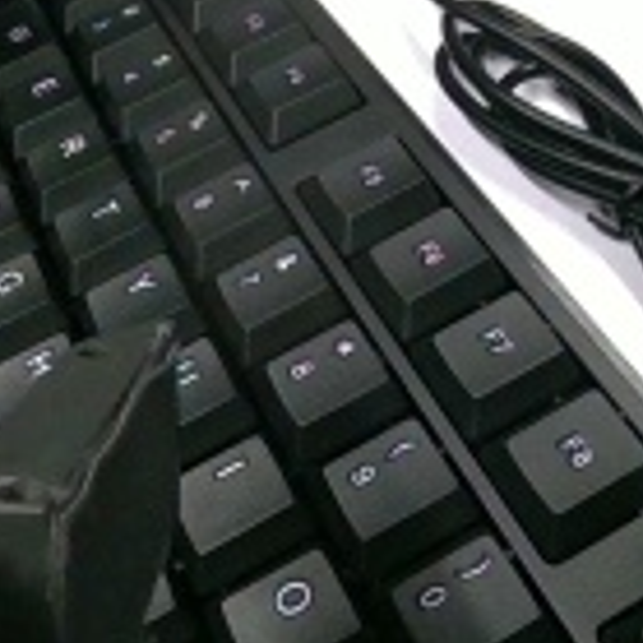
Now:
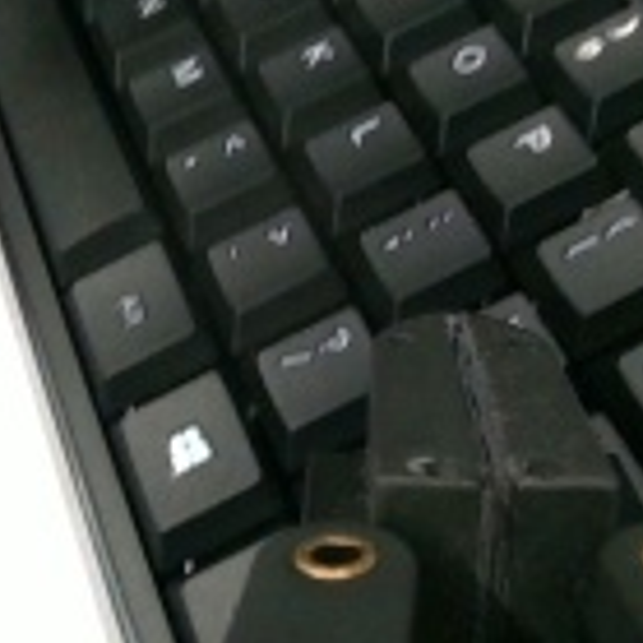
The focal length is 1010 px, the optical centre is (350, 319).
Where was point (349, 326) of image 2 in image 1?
out of view
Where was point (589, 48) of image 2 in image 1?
[438, 596]
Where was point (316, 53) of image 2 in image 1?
hidden
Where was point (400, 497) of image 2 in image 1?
on the gripper
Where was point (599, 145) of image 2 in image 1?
out of view
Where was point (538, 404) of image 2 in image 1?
on the gripper
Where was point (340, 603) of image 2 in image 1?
on the gripper
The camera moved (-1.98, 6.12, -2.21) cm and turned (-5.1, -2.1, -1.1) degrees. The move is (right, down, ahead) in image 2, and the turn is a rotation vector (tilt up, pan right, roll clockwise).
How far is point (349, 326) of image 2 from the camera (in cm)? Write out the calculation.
Match in image 1: out of view, so can't triangulate
Depth ≈ 13.0 cm
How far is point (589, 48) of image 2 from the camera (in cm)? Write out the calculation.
Match in image 1: (438, 596)
Lens distortion: small
Without the rotation = (438, 596) rotated by (5.1, 2.1, 1.1) degrees = (469, 504)
Shift in y = 504 - 48 = 456 px
Pixels from centre = 504 - 319 = 185 px
Depth = (focal length × move down - pixels from centre × move ahead) / shift = (1010 × 6.12 - 185 × (-2.21)) / 456 = (6181.2 - (-408.85)) / 456 = 6590.05 / 456 = 14.5 cm
